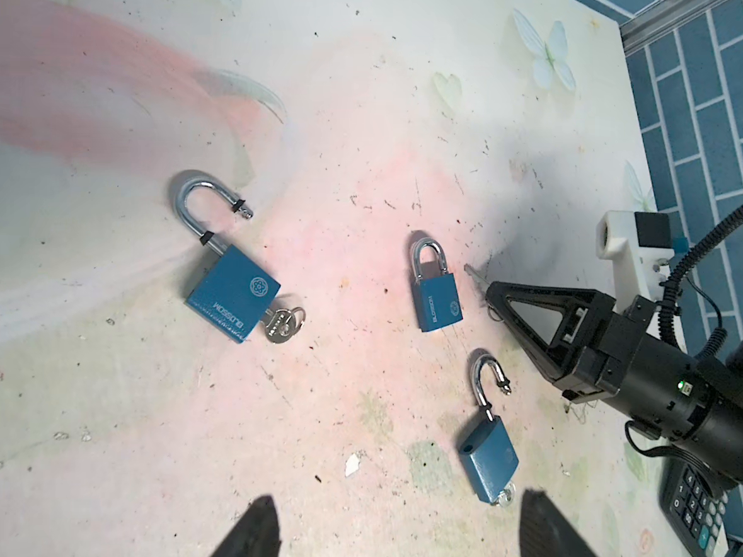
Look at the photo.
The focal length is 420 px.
Loading items starting from the right side of the image, is the lock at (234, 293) loaded before or after the padlock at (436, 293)? -> After
If a crop mistakenly cut the lock out of the photo, which half was removed, left or right? -> Left
